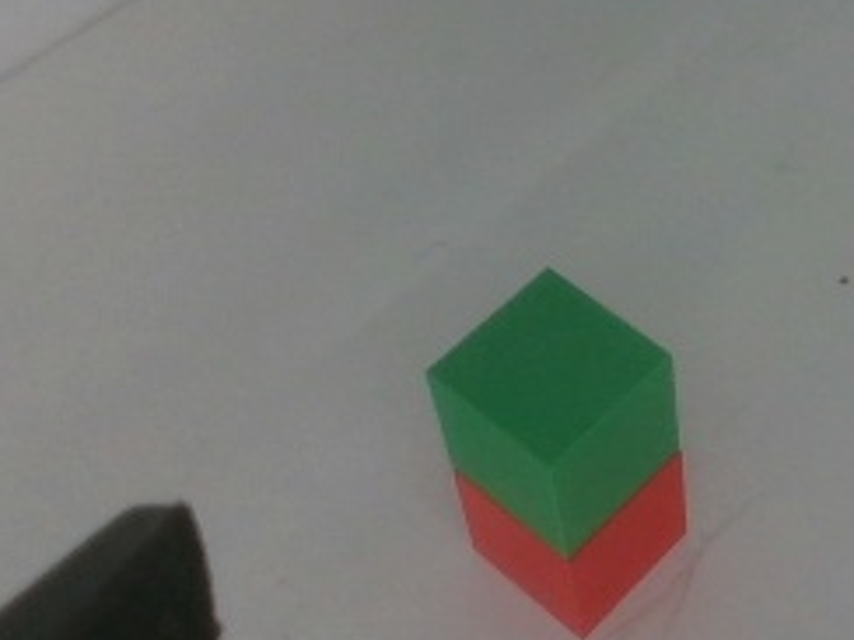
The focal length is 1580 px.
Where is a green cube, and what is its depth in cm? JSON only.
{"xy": [554, 386], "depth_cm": 44.5}
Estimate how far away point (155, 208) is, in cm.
67.7
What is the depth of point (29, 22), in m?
0.687
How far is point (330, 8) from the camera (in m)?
0.752
